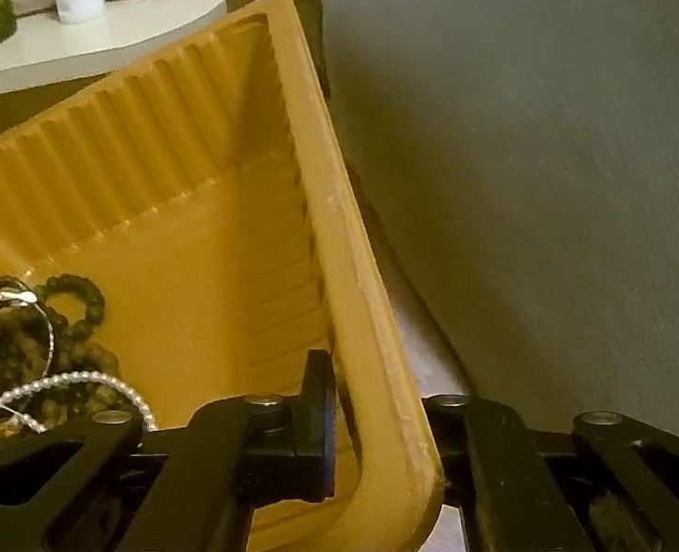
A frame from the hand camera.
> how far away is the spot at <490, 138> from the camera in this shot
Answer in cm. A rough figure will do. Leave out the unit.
22
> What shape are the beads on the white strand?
The beads on the white strand are small and round, like pearls.
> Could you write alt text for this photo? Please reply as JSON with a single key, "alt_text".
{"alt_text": "A black gripper at the rim of a yellow-orange bin holding beaded jewellery, seen from above."}
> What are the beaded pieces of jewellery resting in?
A yellow-orange bin with ribbed sides
